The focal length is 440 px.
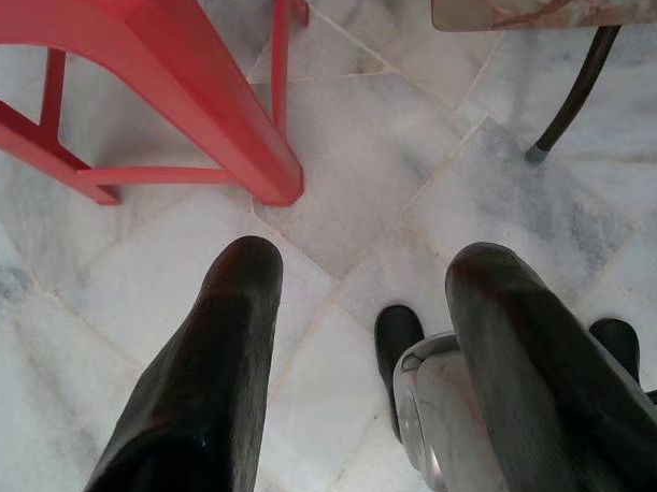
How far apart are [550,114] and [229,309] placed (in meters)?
0.704

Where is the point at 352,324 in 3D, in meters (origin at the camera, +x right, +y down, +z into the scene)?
(0.034, 0.116, 0.637)

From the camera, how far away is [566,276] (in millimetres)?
624

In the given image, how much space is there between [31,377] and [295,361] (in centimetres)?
41.5

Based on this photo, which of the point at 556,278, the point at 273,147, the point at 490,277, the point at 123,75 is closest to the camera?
the point at 490,277

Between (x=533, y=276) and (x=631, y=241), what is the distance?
667 mm

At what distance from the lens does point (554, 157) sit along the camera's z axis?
0.641 metres

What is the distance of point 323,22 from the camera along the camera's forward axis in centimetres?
69.3

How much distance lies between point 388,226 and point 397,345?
0.174 m

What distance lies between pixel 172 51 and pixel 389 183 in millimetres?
406

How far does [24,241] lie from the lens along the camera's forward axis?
69.7 cm

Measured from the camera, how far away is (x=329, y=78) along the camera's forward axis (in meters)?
0.682

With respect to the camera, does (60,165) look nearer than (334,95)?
Yes

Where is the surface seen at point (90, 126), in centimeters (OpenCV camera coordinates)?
(-38.4, -19.3, 70.1)

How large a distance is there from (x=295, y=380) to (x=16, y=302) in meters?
0.461

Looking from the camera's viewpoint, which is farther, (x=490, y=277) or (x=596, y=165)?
(x=596, y=165)

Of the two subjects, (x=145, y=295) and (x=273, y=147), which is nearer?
(x=273, y=147)

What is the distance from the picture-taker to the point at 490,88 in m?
0.658

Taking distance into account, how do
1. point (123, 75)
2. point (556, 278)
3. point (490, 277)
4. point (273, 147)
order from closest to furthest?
point (490, 277)
point (123, 75)
point (273, 147)
point (556, 278)

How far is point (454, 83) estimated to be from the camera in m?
0.664

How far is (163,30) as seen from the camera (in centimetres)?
29.0

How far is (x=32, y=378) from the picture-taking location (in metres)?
0.675

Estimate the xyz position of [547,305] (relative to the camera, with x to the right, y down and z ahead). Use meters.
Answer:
(0.037, 0.010, 0.073)
